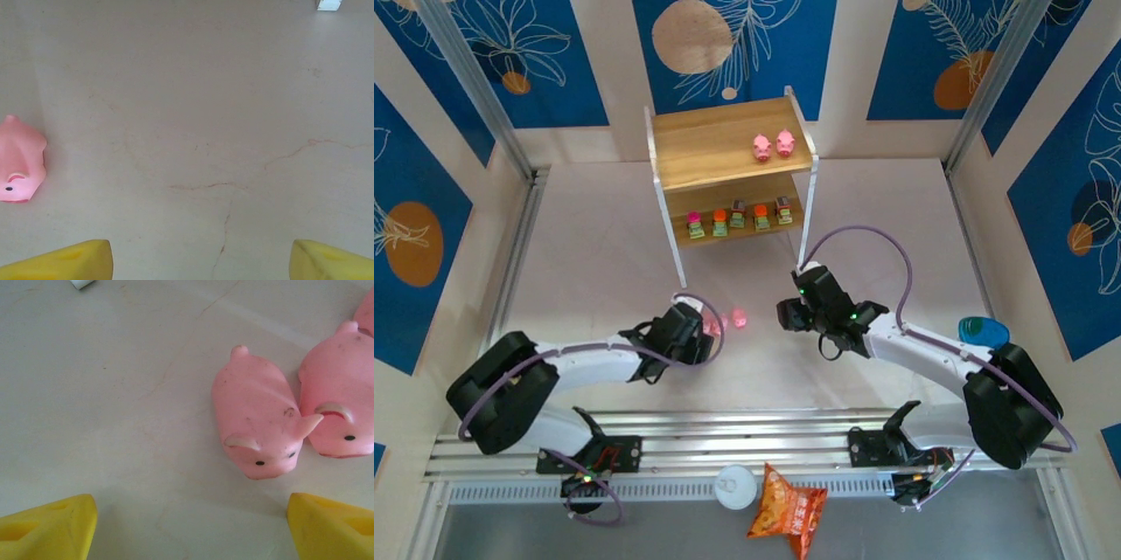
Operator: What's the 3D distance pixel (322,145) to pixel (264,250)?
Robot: 6.5 centimeters
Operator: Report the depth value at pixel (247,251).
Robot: 16.2 centimeters
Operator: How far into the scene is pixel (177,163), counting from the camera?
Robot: 18.0 centimeters
